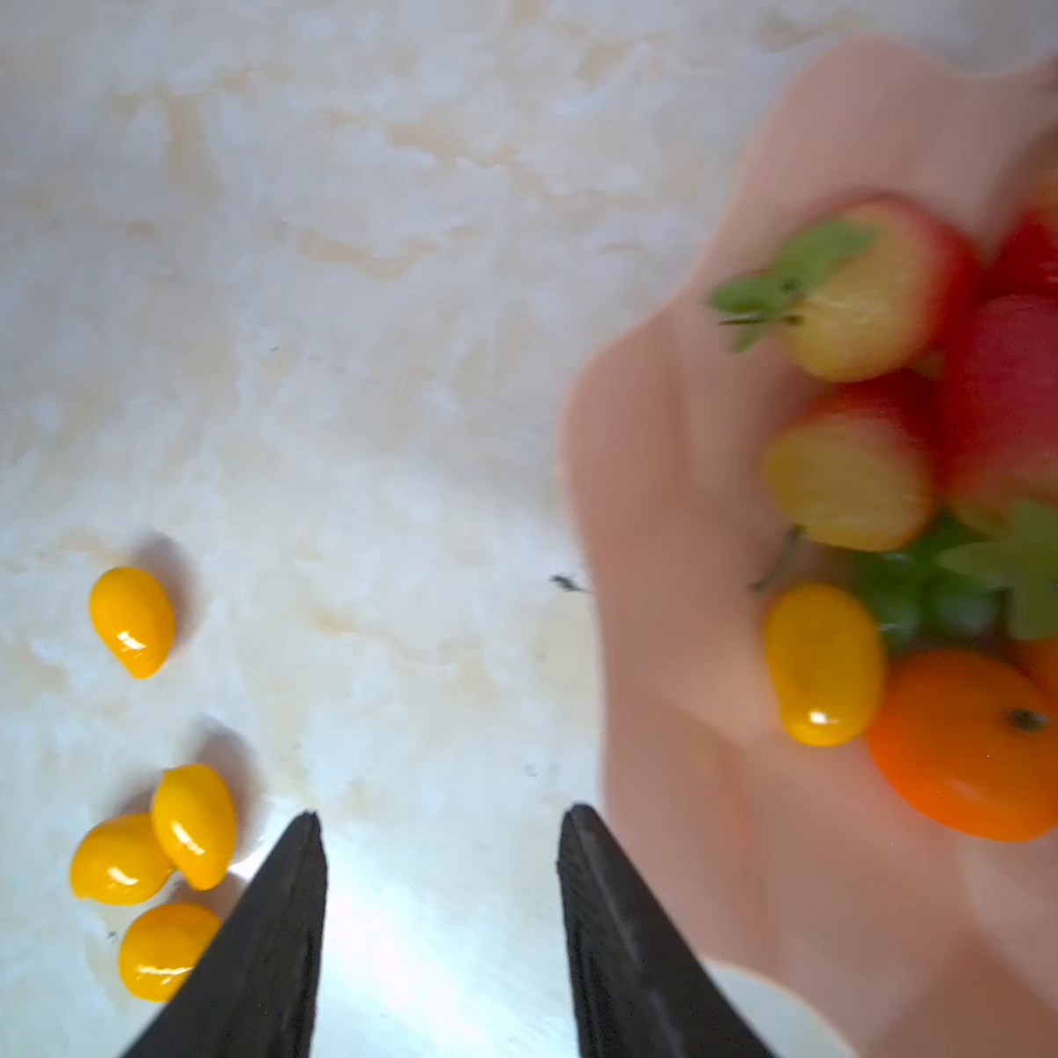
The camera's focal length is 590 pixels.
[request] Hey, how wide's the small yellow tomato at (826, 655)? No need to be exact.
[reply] 3 centimeters
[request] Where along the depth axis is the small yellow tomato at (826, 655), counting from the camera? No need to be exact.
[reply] 15 centimeters
